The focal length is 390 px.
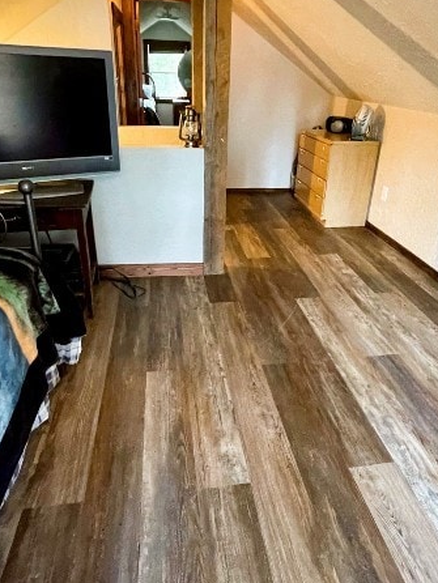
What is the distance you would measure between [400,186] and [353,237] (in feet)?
1.95

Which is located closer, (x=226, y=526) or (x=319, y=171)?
(x=226, y=526)

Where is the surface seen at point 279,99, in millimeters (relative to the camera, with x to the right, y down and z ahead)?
(696, -2211, 4215)

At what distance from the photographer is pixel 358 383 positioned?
1.83m

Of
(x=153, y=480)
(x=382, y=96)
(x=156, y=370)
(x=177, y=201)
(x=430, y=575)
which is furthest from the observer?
(x=382, y=96)

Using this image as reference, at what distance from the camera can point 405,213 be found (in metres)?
3.08

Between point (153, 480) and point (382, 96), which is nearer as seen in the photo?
point (153, 480)

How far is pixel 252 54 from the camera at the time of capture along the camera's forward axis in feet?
13.0

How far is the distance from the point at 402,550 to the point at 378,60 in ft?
9.06

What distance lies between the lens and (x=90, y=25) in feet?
9.02

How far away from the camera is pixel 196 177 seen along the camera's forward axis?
239cm

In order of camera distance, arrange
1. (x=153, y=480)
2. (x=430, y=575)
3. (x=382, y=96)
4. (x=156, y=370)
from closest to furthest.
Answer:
(x=430, y=575) < (x=153, y=480) < (x=156, y=370) < (x=382, y=96)

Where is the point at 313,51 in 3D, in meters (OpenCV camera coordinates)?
(0.86, -2.20, 3.30)

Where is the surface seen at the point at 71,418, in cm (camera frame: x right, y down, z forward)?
(-58, 49, 164)

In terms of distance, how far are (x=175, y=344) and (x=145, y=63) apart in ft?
16.0

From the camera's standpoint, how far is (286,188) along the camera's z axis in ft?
15.3

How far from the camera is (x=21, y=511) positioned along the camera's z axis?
133cm

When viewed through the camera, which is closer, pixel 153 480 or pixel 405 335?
pixel 153 480

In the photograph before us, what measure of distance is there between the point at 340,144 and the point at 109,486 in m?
3.12

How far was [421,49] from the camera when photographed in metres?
1.91

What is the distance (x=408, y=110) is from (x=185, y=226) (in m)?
2.08

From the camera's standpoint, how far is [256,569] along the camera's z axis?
3.89 ft

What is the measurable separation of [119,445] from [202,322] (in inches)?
33.3
